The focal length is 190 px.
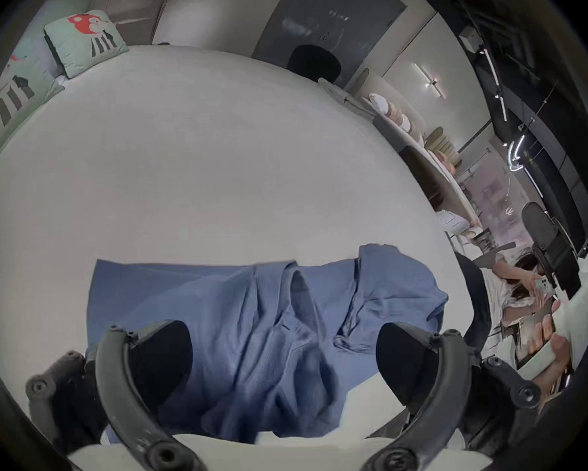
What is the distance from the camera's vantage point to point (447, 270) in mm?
452

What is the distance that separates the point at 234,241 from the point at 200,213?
50 millimetres

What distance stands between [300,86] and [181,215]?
86.8 centimetres

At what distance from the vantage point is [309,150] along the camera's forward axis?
1.184ft

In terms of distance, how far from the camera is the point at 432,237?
492 mm

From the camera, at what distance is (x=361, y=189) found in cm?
37.9

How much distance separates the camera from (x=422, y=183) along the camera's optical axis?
1444 millimetres

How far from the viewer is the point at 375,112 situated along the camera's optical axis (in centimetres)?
197.1

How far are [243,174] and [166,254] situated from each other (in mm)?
147

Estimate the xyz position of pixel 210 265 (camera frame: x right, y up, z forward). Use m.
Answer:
(-0.078, -0.029, 0.164)

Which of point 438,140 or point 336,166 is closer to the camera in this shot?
point 336,166

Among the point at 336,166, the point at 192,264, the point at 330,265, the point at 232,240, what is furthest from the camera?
the point at 336,166

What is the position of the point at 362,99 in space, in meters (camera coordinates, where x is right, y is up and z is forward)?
(1.004, 1.956, 2.148)

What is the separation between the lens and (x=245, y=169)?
0.819 ft

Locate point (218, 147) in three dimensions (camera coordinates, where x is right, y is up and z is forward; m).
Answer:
(-0.112, 0.133, 0.248)

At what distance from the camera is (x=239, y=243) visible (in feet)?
0.63

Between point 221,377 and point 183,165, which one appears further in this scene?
point 183,165

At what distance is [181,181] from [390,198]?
0.46 meters

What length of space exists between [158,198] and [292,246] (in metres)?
0.16

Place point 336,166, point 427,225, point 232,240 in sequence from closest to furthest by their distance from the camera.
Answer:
point 232,240
point 336,166
point 427,225

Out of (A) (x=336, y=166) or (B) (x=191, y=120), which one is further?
(A) (x=336, y=166)

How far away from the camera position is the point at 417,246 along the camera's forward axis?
39.3cm

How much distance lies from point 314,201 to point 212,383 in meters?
0.26
